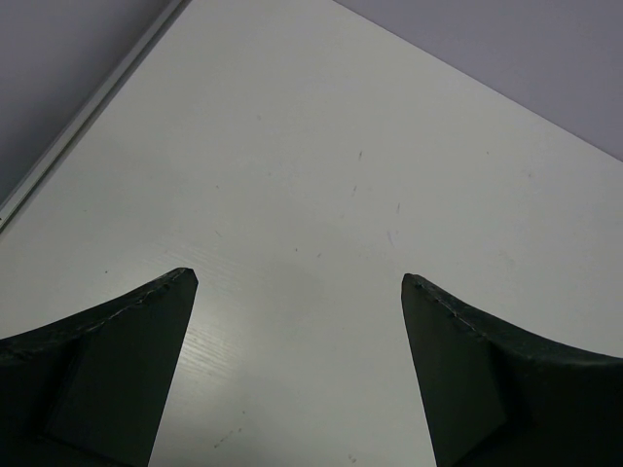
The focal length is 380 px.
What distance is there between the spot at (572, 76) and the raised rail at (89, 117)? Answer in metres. That's roughly 0.702 metres.
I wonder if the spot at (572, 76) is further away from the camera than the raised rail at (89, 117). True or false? true
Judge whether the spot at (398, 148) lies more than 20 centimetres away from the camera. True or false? true
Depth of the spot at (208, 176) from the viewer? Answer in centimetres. Maybe 43.6 centimetres.
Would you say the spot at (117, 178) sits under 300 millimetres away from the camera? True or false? false
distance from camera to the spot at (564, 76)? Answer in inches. Estimated at 24.0 inches.
